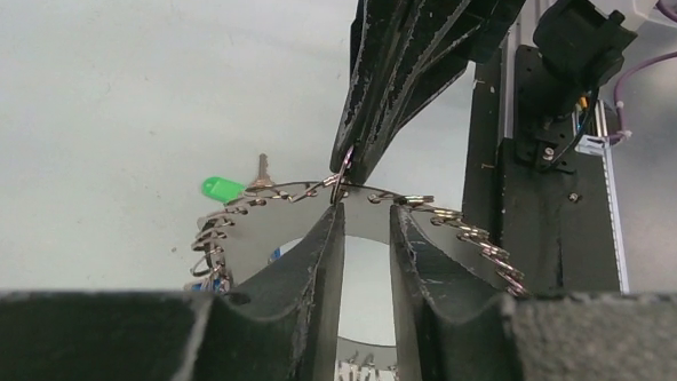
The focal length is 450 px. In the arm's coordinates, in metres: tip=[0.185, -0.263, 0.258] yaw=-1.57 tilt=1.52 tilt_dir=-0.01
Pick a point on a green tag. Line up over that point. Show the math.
Green tag: pixel (217, 188)
Spot straight below the gripper: (327, 372)
Gap right in the image: about -0.112 m
Gap up in the image: about 0.157 m
Image right, in the arm's axes = (cos(yaw), sin(yaw)) = (cos(-1.57), sin(-1.57)) = (0.001, -1.000)
Image up, in the arm's axes = (-sin(yaw), cos(yaw)) = (1.000, 0.001)
Move = gap right * image right + gap up * image up = -0.112 * (0.001, -1.000) + 0.157 * (1.000, 0.001) = (0.157, 0.112) m
Goal = tip + move = (0.185, -0.263) + (0.157, 0.112) = (0.342, -0.151) m
Distance to move = sqrt(0.157^2 + 0.112^2) = 0.193 m
Lined up before the move (within 0.02 m)? 0.193 >= 0.02, so no
